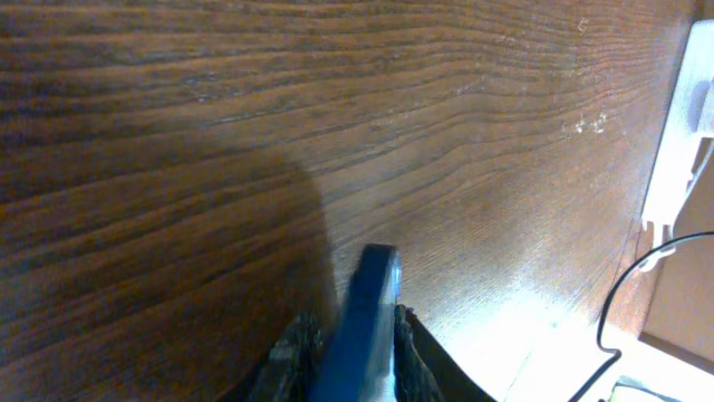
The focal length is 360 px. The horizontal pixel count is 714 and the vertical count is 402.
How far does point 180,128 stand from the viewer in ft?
0.218

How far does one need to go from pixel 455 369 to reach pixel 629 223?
0.413 m

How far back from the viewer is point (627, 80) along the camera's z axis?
0.814ft

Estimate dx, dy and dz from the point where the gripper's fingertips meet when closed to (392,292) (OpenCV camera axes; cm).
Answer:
(1.0, -1.0, 0.2)

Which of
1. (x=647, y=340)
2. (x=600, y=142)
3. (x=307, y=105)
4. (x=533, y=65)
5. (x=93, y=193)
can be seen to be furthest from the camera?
(x=647, y=340)

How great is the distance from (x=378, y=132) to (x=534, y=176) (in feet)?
0.373

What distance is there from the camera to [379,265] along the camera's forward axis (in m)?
0.099

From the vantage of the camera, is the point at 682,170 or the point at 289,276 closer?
the point at 289,276

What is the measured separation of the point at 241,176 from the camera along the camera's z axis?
77 mm

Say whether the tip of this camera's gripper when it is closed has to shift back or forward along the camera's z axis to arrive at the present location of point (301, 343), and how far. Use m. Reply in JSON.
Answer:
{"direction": "back", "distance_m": 0.017}

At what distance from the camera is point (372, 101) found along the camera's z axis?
0.316 feet

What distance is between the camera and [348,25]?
0.086m

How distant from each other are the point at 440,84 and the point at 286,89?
55mm

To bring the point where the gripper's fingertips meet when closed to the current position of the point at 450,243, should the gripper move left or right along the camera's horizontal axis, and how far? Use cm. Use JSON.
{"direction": "right", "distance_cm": 3.7}

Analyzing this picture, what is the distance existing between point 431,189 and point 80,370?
0.101 metres

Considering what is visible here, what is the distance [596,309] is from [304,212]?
1.289 ft

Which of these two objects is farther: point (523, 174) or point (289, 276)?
point (523, 174)

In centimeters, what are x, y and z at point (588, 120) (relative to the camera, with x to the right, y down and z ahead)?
(13.6, -4.8, 21.3)

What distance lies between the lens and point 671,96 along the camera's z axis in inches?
14.17

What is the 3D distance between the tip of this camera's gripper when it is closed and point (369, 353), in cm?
1.8

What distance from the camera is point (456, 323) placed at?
0.522ft

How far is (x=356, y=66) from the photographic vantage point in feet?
0.296

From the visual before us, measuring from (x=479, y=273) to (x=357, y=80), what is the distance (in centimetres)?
10.9

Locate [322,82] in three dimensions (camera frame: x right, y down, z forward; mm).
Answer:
(-8, -28, 85)

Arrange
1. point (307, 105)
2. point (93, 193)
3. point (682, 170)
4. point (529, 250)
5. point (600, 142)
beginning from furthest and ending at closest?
point (682, 170) → point (600, 142) → point (529, 250) → point (307, 105) → point (93, 193)

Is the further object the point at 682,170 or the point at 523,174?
the point at 682,170

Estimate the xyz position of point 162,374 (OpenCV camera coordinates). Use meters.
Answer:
(-0.041, 0.036, 0.075)
